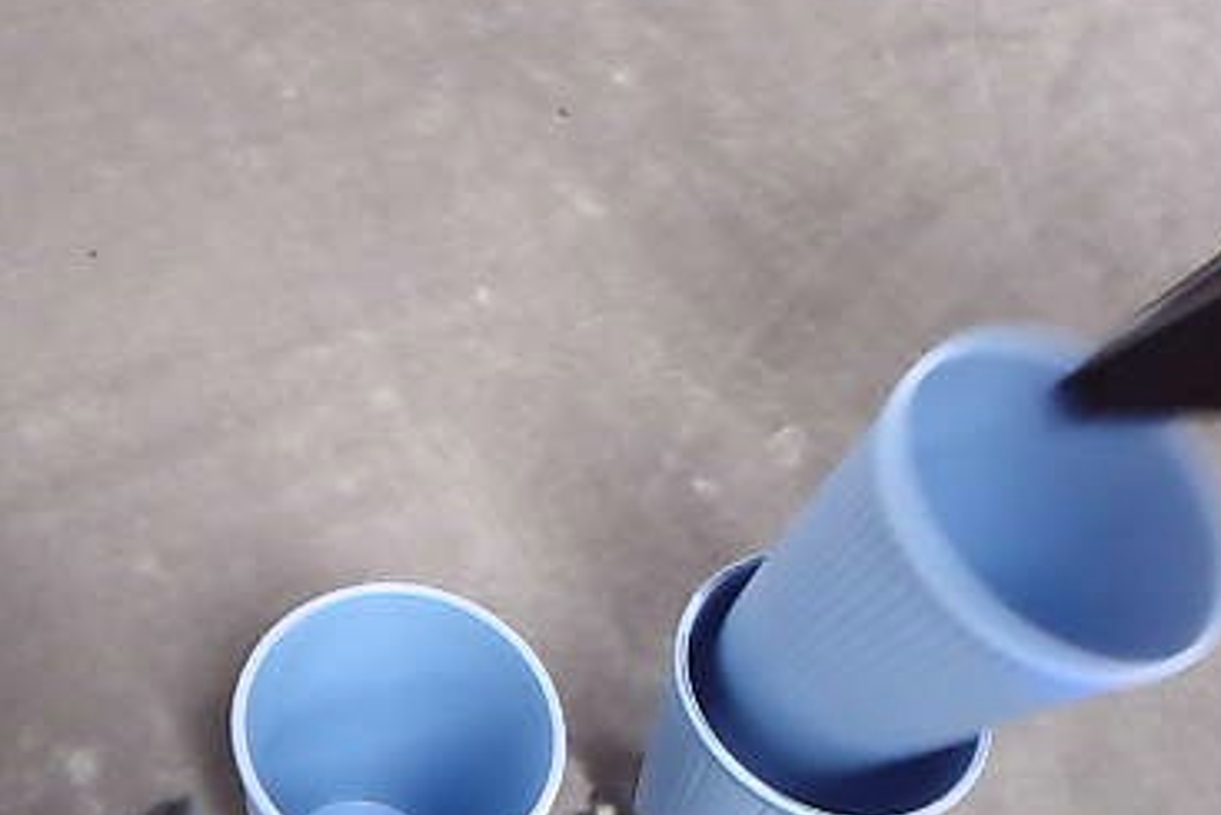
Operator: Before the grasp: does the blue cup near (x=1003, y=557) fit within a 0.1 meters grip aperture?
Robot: yes
